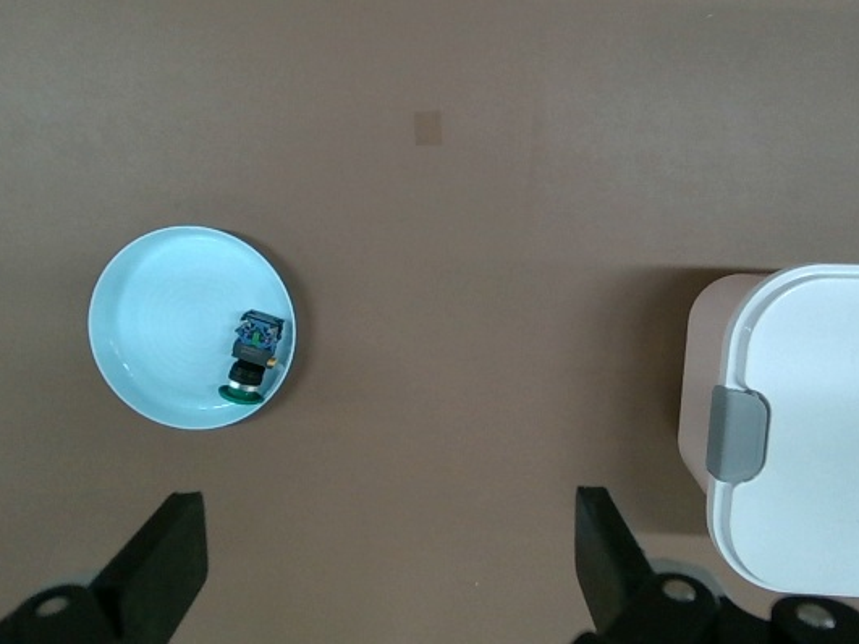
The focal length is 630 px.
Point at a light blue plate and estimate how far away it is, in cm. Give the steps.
Pixel: (172, 296)
Edges: (89, 327), (293, 327)
Apparent span = 293 - 89 = 204 px
Actual span: about 18.3 cm
Distance from the camera = focal length * actual span / apparent span = 630 * 18.3 / 204 = 56.5 cm
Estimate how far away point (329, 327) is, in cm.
57.7
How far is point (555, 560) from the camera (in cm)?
60.1
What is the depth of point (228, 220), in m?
0.57
